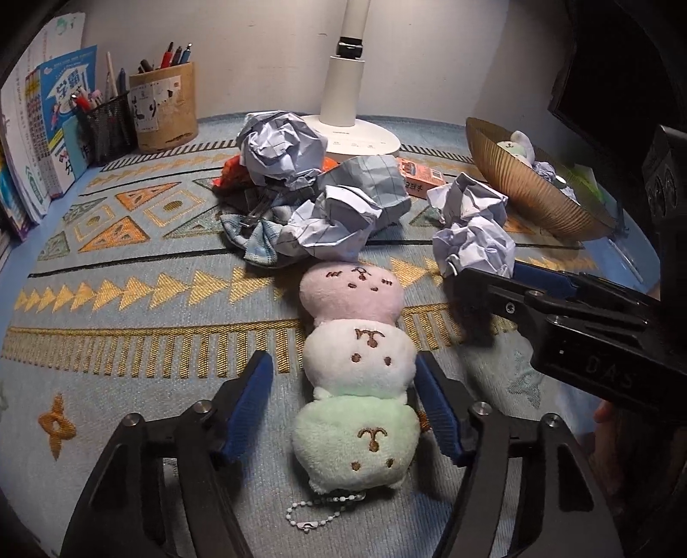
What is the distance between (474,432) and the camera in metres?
0.07

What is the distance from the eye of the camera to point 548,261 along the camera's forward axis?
22.4cm

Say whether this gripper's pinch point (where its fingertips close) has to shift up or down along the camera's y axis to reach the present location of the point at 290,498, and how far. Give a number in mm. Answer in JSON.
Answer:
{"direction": "down", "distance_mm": 57}

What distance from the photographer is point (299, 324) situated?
0.14 m

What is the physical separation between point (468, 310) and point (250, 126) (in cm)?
20.0

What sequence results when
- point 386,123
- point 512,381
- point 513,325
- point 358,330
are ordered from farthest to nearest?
1. point 386,123
2. point 513,325
3. point 512,381
4. point 358,330

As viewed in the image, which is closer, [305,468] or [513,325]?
[305,468]

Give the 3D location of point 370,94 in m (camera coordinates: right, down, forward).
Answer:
(0.050, -0.309, 0.340)

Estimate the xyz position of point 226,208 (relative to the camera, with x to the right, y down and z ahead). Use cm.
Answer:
(-9.3, -6.4, 19.6)

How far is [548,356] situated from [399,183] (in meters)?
0.14

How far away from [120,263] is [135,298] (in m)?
0.04

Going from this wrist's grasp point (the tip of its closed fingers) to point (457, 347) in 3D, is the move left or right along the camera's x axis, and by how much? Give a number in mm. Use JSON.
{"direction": "right", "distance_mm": 71}

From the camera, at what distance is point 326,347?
0.341 ft

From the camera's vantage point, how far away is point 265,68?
0.28 meters

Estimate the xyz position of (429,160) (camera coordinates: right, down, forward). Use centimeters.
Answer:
(12.4, -17.5, 32.1)

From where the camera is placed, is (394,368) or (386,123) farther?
(386,123)

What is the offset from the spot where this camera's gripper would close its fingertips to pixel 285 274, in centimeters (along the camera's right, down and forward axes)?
(-3.3, -4.3, 3.0)

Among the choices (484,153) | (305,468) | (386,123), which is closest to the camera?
(305,468)

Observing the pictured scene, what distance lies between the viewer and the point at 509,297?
99 millimetres

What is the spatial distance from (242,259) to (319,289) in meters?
0.07

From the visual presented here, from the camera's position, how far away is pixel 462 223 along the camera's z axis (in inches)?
6.61

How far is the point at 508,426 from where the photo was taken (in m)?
0.06

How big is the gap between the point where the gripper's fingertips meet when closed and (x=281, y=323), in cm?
3.6

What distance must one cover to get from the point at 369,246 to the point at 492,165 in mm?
195

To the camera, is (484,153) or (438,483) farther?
(484,153)

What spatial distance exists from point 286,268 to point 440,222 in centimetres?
14.5

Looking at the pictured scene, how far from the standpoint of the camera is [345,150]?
25.7 cm
